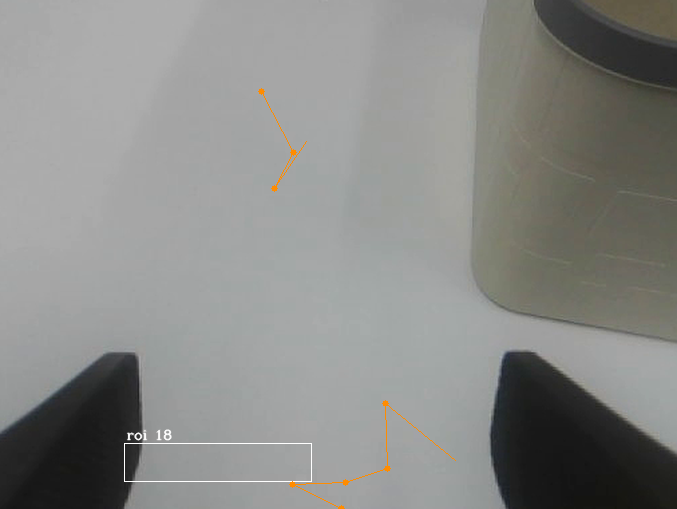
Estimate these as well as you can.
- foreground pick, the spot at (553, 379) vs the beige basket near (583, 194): the spot at (553, 379)
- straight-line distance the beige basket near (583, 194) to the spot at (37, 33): 0.458 m
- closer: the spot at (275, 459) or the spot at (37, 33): the spot at (275, 459)
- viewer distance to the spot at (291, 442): 0.366 m
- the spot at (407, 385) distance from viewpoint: 0.391 m
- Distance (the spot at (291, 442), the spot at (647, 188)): 0.222 m
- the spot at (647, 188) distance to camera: 0.323 m
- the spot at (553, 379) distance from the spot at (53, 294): 0.365 m
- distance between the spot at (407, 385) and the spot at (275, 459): 0.086 m
